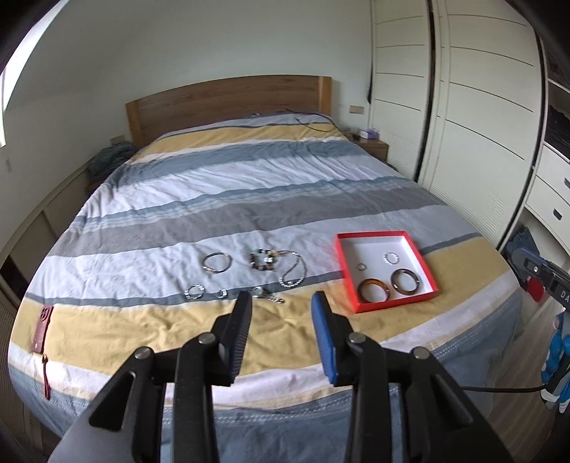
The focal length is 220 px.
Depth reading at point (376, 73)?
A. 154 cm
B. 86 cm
A
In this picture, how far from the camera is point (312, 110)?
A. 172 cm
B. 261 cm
A
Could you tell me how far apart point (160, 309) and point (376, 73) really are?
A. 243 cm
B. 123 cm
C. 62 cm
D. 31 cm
A
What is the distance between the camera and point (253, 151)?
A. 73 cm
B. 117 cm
B
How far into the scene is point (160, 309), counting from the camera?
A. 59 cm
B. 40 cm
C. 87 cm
B
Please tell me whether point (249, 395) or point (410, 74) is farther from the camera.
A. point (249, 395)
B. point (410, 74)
B
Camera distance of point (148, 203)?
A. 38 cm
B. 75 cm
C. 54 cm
B
